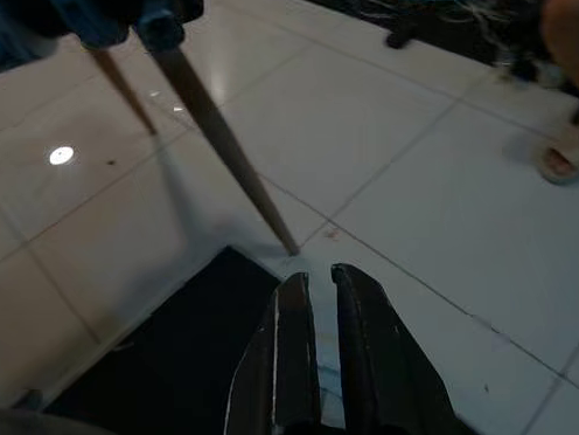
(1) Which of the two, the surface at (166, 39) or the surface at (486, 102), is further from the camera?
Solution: the surface at (486, 102)
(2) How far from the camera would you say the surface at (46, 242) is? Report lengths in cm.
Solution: ~115.0 centimeters
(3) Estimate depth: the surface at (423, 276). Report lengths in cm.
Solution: ~93.1 centimeters
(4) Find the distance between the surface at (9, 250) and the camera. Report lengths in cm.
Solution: ~115.7 centimeters
